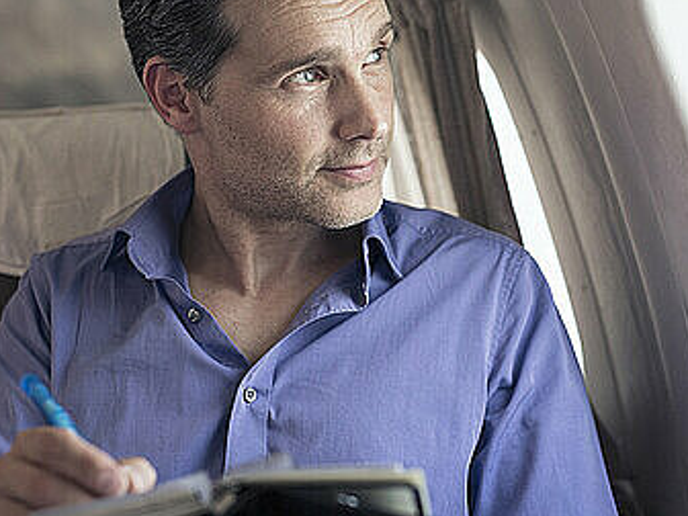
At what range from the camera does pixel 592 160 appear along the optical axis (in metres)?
2.07

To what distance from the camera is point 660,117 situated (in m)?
1.86

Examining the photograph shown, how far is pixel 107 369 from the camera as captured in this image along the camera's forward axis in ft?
5.84

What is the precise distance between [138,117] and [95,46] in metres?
0.13

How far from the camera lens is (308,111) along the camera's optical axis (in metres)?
1.72

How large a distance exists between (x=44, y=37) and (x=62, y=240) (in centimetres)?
31

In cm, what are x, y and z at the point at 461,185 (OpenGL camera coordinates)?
(19, 11, -223)

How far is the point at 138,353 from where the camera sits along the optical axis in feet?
5.83

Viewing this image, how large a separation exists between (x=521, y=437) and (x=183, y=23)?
0.67 m

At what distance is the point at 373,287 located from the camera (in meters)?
1.78

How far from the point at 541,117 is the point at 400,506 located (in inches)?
42.9

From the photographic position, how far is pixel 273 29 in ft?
5.67

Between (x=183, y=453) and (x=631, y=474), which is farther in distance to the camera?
(x=631, y=474)

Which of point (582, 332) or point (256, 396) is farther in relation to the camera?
point (582, 332)

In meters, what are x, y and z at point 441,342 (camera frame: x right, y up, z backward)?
(0.12, -0.10, -1.73)

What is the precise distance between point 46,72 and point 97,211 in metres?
0.23

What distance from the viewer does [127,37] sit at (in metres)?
1.97

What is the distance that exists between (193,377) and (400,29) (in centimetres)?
78

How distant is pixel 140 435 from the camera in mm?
1741

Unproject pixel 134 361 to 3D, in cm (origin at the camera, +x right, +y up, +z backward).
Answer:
(-26, -13, -177)

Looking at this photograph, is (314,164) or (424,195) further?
(424,195)
